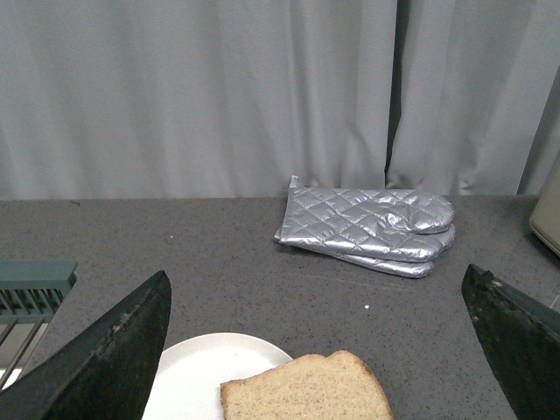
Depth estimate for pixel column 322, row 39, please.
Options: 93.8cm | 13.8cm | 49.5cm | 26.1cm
49.5cm
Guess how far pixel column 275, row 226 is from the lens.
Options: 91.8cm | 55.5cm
55.5cm
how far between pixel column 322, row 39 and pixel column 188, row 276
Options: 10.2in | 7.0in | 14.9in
14.9in
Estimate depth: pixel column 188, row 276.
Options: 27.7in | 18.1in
18.1in
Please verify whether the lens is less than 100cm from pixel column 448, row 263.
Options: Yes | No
Yes
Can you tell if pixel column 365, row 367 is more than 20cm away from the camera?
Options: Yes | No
Yes
